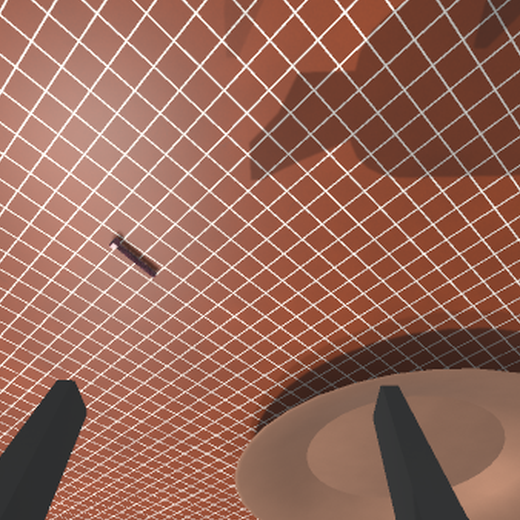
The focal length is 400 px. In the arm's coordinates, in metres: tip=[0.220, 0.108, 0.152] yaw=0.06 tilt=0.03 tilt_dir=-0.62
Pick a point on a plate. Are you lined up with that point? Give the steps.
Plate: at (473, 431)
Where the gripper would land: (240, 217)
Error right in the image ≈ 0.141 m
Error up in the image ≈ -0.157 m
Image right, in the arm's axes = (cos(yaw), sin(yaw)) = (cos(0.06), sin(0.06)) = (0.998, 0.060)
Image up, in the arm's axes = (-sin(yaw), cos(yaw)) = (-0.060, 0.998)
Move = error right × image right + error up × image up = 0.141 × (0.998, 0.060) + (-0.157) × (-0.060, 0.998) = (0.150, -0.148) m
Goal = tip + move = (0.220, 0.108) + (0.150, -0.148) = (0.370, -0.040) m
Distance to move = √(0.150² + (-0.148)²) = 0.211 m
Lined up (within 0.02 m)? 0.211 ≥ 0.02, so no
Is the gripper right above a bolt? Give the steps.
Bolt: at (131, 256)
Where the gripper would land: (240, 217)
Error right in the image ≈ -0.049 m
Error up in the image ≈ -0.017 m
Image right, in the arm's axes = (cos(yaw), sin(yaw)) = (cos(0.06), sin(0.06)) = (0.998, 0.060)
Image up, in the arm's axes = (-sin(yaw), cos(yaw)) = (-0.060, 0.998)
Move = error right × image right + error up × image up = -0.049 × (0.998, 0.060) + (-0.017) × (-0.060, 0.998) = (-0.048, -0.020) m
Goal = tip + move = (0.220, 0.108) + (-0.048, -0.020) = (0.172, 0.088) m
Distance to move = √((-0.048)² + (-0.020)²) = 0.052 m
Lined up (within 0.02 m)? 0.052 ≥ 0.02, so no
